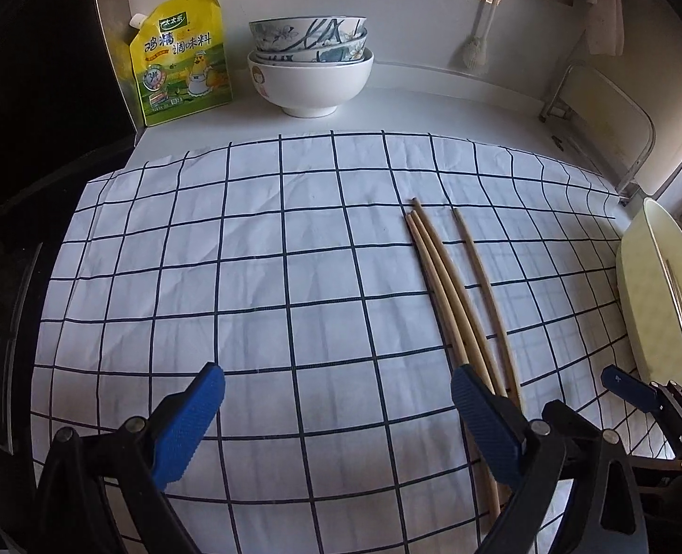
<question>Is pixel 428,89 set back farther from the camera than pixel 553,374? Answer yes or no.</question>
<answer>yes</answer>
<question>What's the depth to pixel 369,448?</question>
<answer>around 5.4 inches</answer>
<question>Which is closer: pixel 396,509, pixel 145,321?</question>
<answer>pixel 396,509</answer>
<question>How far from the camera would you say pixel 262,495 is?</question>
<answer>around 4.7 inches</answer>
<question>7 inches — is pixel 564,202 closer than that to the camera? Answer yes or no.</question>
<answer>no</answer>
